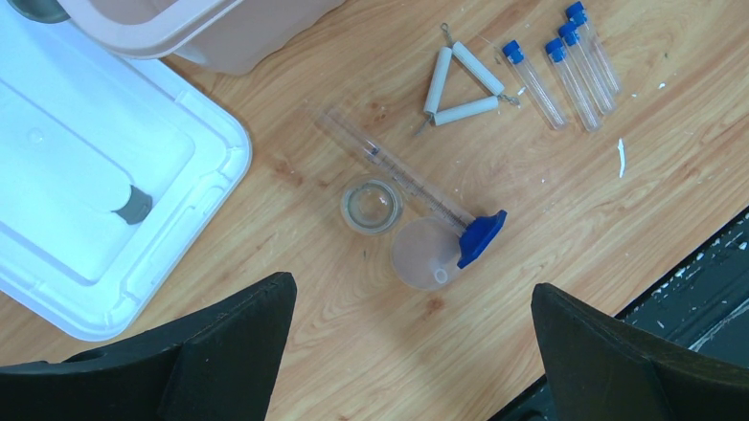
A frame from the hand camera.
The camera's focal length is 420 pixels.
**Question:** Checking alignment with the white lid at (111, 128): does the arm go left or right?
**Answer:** Left, no doubt.

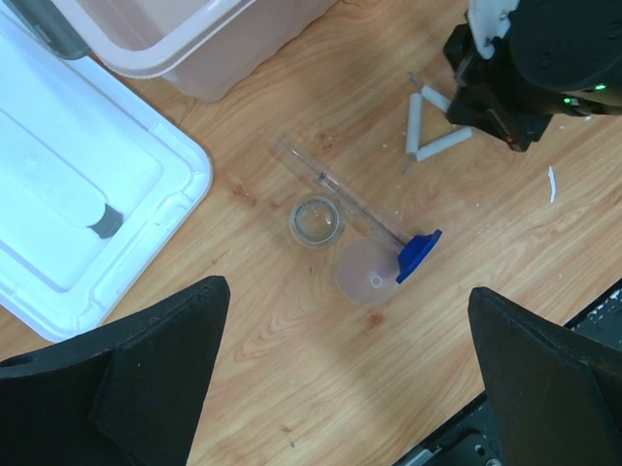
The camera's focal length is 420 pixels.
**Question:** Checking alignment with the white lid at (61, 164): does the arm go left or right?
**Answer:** Left, no doubt.

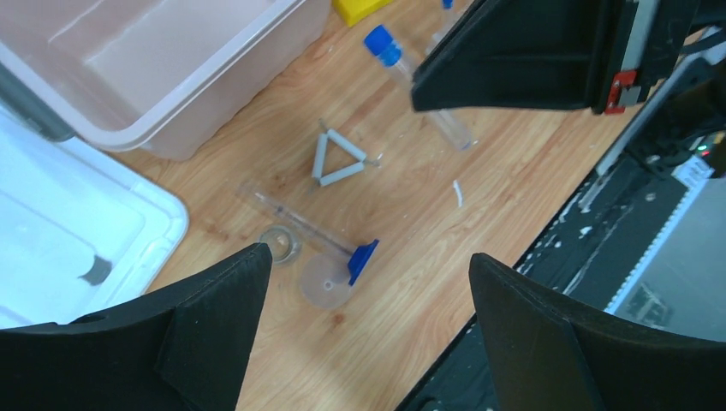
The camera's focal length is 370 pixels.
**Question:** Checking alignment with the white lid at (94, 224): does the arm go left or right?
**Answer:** Left, no doubt.

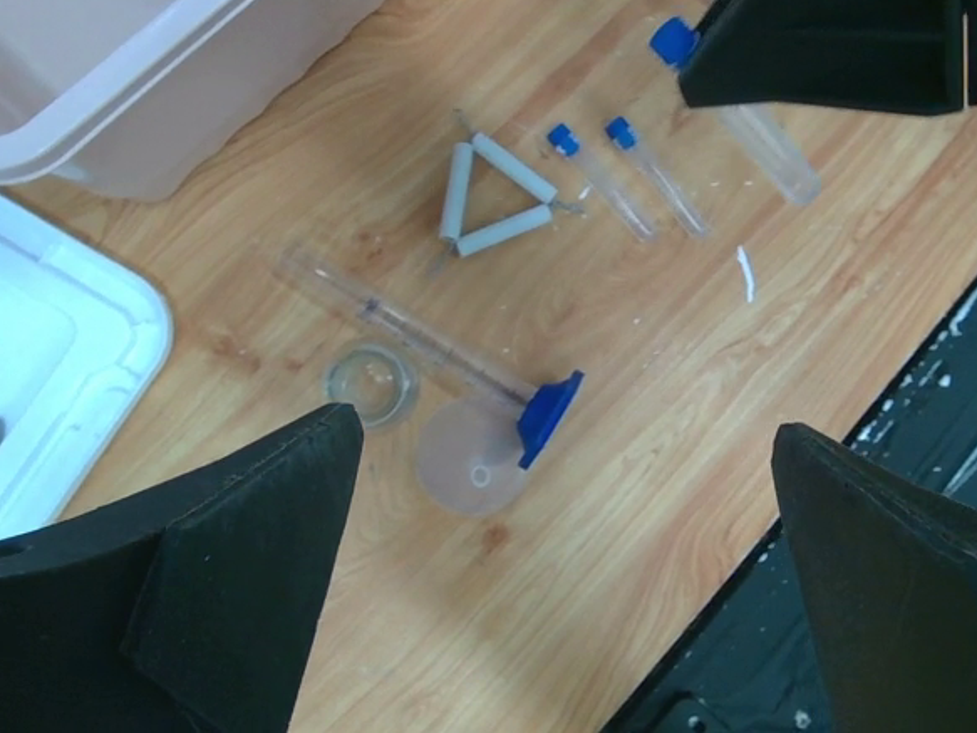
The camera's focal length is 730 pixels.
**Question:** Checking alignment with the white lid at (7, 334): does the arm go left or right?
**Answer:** Left, no doubt.

